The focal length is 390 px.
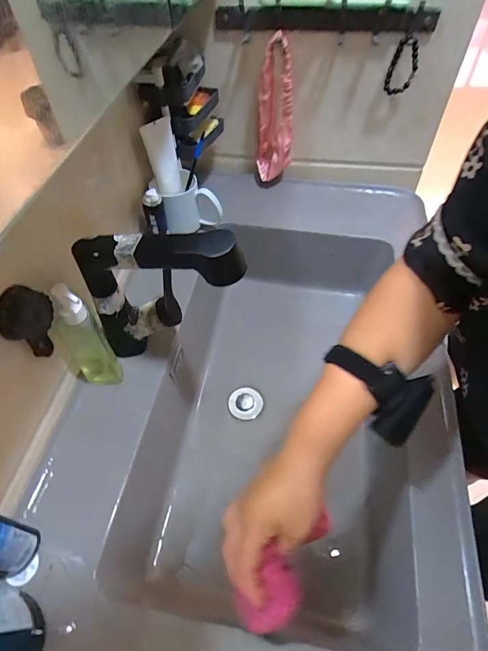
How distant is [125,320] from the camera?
0.521 meters

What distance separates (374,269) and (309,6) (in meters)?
0.411

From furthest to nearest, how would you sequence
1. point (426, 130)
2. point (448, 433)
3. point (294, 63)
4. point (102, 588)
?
point (426, 130), point (294, 63), point (448, 433), point (102, 588)

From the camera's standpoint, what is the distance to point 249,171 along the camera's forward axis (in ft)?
2.736

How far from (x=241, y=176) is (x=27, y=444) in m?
0.633

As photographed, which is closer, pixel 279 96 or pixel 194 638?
pixel 194 638

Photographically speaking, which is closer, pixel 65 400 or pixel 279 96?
pixel 65 400

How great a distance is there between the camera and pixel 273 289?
0.773 meters

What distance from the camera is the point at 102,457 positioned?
0.537 m

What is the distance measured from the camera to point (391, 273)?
1.213 ft

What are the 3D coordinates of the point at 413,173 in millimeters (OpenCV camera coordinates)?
(328, -295, 760)

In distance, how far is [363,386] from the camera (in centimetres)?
35.6

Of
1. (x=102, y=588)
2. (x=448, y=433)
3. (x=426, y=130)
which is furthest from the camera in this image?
(x=426, y=130)

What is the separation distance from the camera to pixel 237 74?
0.659 m

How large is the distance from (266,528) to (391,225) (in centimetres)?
56.2

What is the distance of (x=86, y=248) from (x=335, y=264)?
45.2cm

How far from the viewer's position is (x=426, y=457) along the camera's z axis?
0.472 metres

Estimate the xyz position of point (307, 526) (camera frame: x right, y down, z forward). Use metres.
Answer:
(0.055, 0.174, 0.338)

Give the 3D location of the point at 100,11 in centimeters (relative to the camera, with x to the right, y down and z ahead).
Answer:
(-24.2, -52.9, 65.9)

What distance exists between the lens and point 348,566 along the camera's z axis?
51.3cm

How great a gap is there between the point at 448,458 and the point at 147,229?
57.1 cm

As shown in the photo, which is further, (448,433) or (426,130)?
(426,130)

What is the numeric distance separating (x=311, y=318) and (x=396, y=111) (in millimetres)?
398
